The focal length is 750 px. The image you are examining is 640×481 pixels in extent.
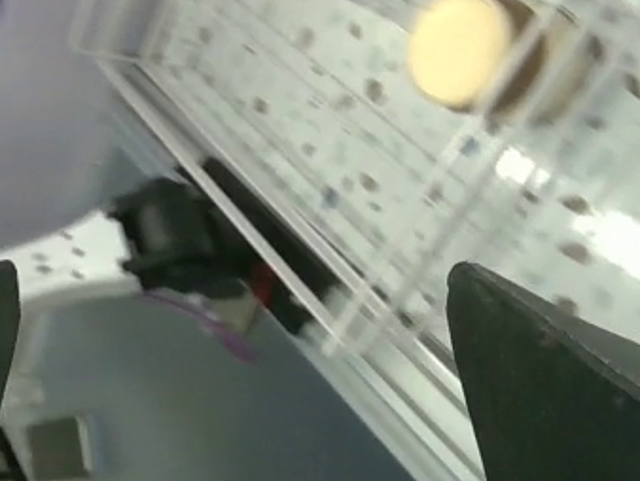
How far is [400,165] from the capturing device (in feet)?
1.94

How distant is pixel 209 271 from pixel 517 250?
0.805ft

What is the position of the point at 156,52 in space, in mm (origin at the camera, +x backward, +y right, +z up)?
(-802, -182, 209)

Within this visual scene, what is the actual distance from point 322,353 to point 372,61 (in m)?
0.25

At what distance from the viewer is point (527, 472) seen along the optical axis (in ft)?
0.38

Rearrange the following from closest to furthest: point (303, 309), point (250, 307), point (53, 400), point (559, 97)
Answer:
point (559, 97), point (303, 309), point (250, 307), point (53, 400)

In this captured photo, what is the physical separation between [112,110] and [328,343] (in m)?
0.41

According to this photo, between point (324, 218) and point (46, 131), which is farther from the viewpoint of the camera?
point (46, 131)

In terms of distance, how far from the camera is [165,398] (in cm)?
80.1

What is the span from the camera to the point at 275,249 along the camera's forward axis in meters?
0.66

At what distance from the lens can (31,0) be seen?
0.71 meters

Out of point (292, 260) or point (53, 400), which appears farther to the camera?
point (53, 400)

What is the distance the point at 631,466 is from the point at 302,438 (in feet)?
1.98

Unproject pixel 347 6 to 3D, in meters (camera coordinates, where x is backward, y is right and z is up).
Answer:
(-0.621, 0.023, 0.197)

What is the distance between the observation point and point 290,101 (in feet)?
2.19

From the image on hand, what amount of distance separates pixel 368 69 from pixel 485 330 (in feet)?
1.65

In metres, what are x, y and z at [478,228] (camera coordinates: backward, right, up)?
(-0.551, 0.112, 0.010)

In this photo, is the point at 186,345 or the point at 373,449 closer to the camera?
the point at 373,449

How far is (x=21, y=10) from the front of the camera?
71.2cm

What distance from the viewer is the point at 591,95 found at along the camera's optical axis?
0.48 meters

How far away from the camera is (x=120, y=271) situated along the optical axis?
57.3 cm

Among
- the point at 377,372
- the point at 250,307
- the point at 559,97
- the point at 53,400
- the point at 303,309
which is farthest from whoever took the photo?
the point at 53,400
